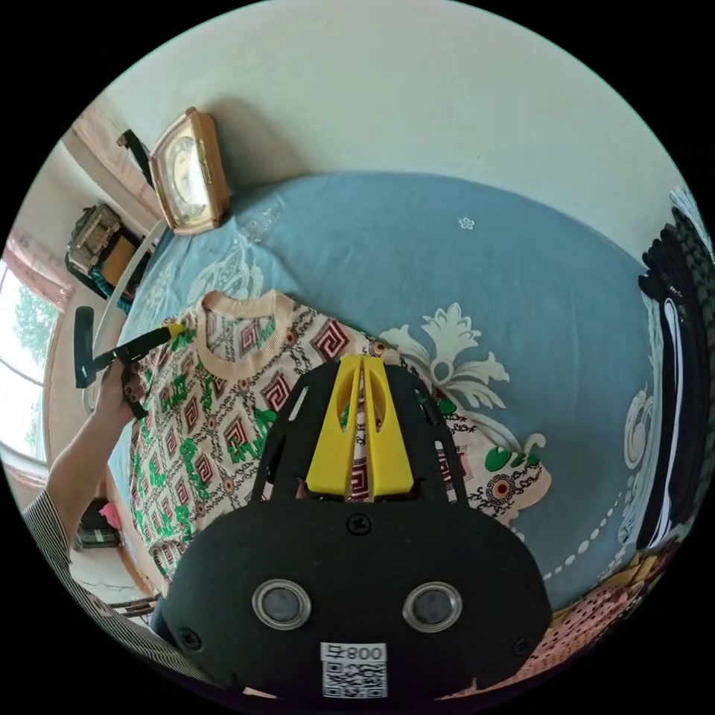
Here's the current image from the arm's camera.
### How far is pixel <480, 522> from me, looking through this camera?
Depth: 43 mm.

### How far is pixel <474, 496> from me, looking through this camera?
Depth: 131 mm.

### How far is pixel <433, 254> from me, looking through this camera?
Depth: 217 mm.

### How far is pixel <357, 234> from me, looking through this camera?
Depth: 251 mm.

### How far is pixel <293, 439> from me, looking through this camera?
Depth: 72 mm.

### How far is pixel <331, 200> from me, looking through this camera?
Depth: 290 mm.

